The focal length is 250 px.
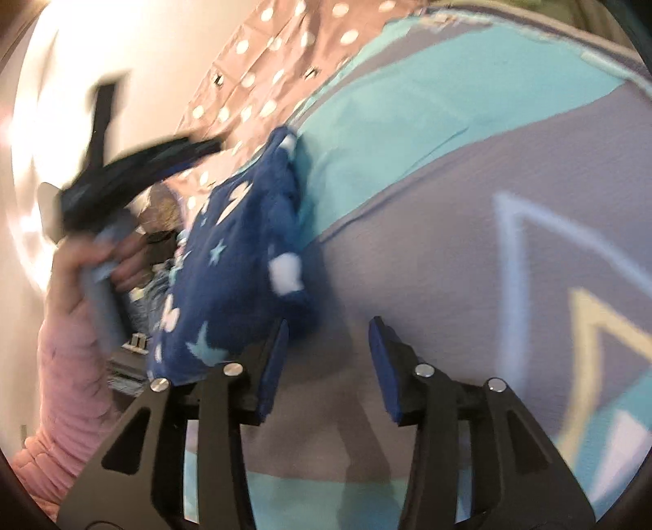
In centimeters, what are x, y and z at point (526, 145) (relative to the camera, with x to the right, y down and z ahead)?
(13.8, -7.8, 11.8)

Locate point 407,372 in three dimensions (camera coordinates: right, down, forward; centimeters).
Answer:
(2.8, 3.8, 7.6)

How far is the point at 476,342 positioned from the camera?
0.097 metres

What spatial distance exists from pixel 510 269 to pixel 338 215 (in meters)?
0.134

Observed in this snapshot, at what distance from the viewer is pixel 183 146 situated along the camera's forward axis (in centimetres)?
14.1

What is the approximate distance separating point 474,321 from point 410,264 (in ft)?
0.167

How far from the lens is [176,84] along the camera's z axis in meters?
0.910

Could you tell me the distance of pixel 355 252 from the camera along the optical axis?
17.1 cm

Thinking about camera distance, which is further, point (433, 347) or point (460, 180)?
point (460, 180)

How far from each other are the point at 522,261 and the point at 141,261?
246mm

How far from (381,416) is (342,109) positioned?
0.342 metres

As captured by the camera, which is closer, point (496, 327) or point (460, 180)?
point (496, 327)

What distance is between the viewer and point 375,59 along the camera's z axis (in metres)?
0.362

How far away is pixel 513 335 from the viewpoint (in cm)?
8.7

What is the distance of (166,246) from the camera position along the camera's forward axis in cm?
122.1

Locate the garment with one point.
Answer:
[240, 261]

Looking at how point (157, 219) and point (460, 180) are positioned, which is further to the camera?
point (157, 219)

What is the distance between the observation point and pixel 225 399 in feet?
0.205
